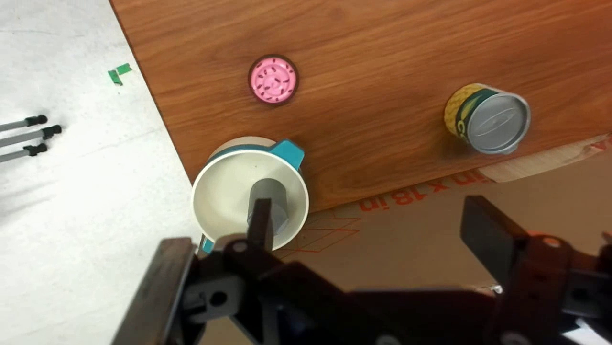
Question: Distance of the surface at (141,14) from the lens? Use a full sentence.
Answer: Seen from the camera, the surface at (141,14) lies at a depth of 34.3 cm.

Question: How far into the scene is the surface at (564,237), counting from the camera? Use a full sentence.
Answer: The distance between the lens and the surface at (564,237) is 30.6 cm.

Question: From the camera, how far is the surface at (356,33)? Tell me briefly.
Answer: The surface at (356,33) sits 36.4 cm from the camera.

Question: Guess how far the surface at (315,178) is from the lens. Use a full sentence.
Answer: Judging by eye, the surface at (315,178) is 43.0 cm from the camera.

